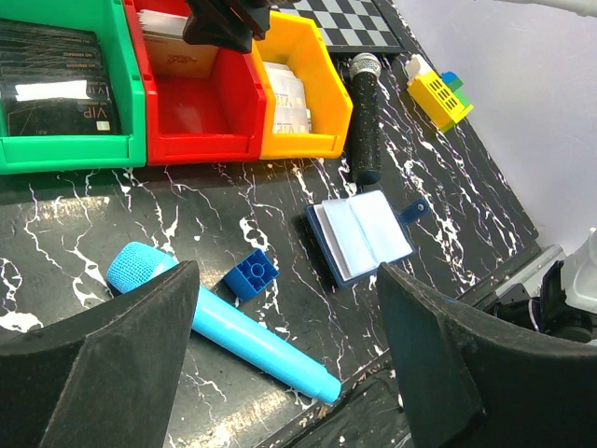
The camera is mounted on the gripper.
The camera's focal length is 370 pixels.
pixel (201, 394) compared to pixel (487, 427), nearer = pixel (487, 427)
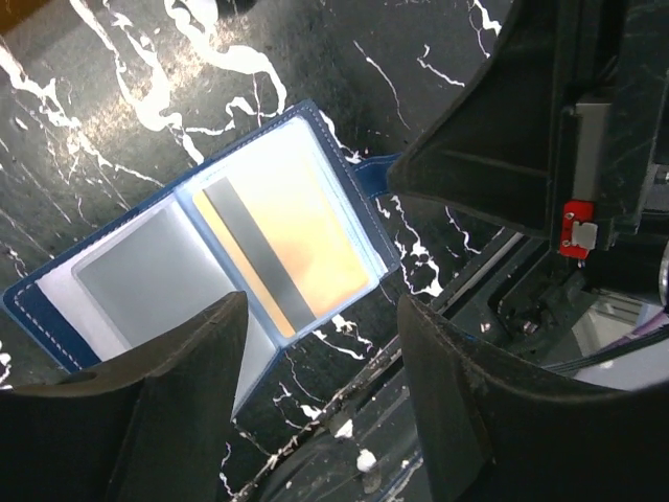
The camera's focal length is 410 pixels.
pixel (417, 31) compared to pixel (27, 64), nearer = pixel (27, 64)
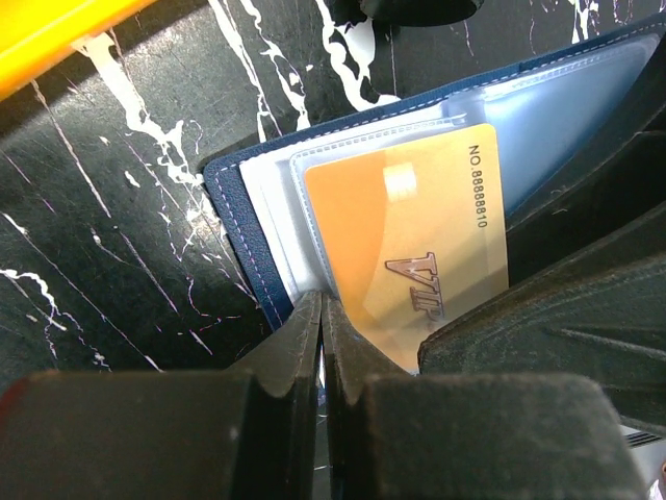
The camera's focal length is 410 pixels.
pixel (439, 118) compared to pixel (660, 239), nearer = pixel (660, 239)
